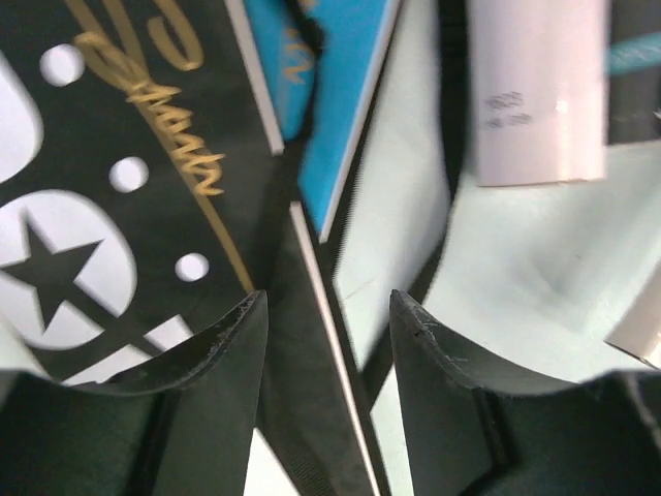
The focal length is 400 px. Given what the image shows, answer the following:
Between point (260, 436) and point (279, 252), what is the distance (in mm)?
128

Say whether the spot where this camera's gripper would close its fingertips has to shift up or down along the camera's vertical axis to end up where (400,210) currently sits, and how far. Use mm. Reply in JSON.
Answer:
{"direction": "up", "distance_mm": 45}

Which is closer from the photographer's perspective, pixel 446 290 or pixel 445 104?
pixel 445 104

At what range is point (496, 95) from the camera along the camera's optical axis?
0.213 metres

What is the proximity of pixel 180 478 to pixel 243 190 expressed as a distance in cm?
19.0

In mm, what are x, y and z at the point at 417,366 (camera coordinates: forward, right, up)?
(102, 21, -29)

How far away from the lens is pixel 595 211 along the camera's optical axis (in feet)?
0.883

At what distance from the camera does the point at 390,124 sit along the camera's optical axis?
26.1 cm

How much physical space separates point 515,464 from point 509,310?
24.8 cm

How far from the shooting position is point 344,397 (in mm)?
270

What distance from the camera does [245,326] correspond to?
10.9cm

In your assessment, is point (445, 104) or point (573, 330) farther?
point (573, 330)

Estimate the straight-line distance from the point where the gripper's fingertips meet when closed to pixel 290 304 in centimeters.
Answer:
11.0

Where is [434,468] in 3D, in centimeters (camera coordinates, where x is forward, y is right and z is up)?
(8.8, 2.2, -4.8)

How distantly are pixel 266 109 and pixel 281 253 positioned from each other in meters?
0.087

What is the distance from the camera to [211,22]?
0.227 metres

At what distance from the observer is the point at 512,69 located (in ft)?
0.673

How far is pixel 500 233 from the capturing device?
0.897ft

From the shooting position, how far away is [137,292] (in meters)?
0.256

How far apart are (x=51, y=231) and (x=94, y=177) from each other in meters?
0.047

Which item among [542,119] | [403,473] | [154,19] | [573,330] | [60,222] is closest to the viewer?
[542,119]

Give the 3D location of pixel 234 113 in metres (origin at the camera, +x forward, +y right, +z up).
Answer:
(0.234, -0.058, 0.080)

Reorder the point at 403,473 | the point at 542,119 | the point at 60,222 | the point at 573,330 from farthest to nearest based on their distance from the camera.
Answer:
the point at 403,473, the point at 573,330, the point at 60,222, the point at 542,119

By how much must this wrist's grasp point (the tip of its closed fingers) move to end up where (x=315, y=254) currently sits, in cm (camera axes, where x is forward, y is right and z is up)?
(10.6, -1.0, 1.5)

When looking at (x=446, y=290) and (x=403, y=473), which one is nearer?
(x=446, y=290)

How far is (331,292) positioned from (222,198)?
9.0 cm

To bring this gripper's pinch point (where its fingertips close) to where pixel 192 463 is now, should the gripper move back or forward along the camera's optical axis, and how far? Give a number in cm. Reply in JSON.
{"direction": "back", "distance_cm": 7.9}
